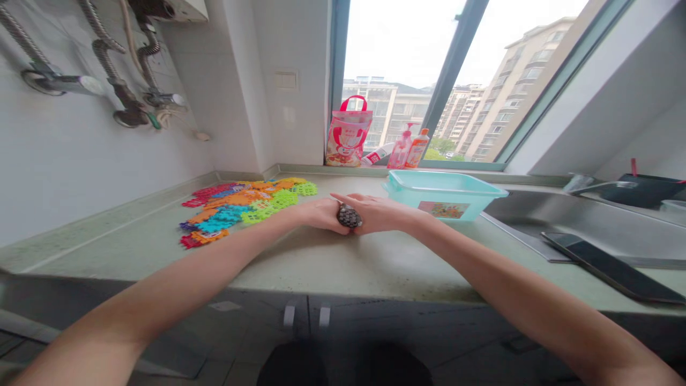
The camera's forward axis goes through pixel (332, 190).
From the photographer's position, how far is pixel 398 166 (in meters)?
0.765

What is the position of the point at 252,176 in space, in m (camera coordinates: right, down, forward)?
(-0.294, -0.070, 0.612)

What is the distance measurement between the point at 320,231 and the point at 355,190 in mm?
548

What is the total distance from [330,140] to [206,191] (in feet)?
1.657

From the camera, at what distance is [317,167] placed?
0.771m

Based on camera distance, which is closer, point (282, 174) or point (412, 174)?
point (412, 174)

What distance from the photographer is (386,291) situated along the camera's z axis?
0.797 feet

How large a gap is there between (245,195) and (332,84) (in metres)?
0.661

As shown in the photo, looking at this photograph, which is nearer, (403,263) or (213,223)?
(403,263)

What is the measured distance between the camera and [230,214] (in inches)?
15.31

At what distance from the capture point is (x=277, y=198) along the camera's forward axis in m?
0.489

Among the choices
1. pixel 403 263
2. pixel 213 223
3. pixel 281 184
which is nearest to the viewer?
pixel 403 263

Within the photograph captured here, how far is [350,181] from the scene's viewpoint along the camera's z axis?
0.837 m

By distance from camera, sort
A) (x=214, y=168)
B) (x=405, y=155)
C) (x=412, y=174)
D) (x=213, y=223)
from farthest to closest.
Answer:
(x=405, y=155) > (x=214, y=168) > (x=412, y=174) > (x=213, y=223)

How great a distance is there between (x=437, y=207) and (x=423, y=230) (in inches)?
8.00

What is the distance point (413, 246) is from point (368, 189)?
1.818 ft

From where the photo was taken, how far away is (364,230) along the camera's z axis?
0.308m

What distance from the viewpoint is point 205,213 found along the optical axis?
0.377m

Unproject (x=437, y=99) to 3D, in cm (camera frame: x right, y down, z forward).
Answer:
(42.6, -48.5, 66.6)

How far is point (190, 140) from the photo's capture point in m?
0.503

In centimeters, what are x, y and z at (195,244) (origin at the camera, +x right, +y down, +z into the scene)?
(-26.0, 13.6, 31.5)

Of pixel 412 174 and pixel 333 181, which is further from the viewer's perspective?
pixel 333 181

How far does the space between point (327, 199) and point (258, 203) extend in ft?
0.652
